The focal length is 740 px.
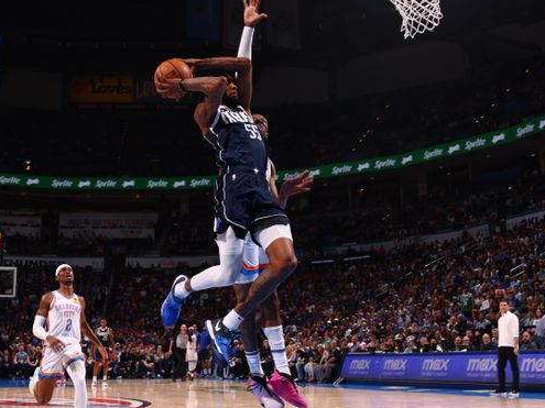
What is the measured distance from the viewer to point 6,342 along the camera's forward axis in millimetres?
26999

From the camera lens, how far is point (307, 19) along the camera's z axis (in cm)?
3631

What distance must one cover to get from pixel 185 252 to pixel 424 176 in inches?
491

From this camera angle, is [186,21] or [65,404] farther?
[186,21]

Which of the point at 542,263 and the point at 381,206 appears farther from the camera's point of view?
the point at 381,206

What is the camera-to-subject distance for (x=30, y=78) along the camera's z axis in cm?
4110

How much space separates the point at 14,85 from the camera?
4081 cm

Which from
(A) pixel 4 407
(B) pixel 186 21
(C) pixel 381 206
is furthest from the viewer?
(C) pixel 381 206

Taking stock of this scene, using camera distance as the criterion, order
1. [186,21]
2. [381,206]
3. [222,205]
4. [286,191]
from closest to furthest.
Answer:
[222,205] < [286,191] < [186,21] < [381,206]

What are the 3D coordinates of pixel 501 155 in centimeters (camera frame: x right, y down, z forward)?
(1025, -217, 3343)

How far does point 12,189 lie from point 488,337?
26.7 m

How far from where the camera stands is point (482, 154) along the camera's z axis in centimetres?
3263

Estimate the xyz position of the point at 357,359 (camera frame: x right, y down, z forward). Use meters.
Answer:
(2.42, 4.43, 21.29)

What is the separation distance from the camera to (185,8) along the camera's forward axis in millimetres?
34566

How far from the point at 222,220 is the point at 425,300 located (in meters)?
19.7

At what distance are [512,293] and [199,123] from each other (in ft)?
54.8

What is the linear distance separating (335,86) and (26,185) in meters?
17.2

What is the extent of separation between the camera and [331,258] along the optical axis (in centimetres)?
3395

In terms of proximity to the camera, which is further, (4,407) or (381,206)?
(381,206)

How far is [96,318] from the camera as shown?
108 ft

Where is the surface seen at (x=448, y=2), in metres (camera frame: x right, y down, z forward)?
(7.91, -9.05, 33.41)

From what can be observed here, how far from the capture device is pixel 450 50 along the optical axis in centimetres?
3779

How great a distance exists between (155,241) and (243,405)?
2750 centimetres
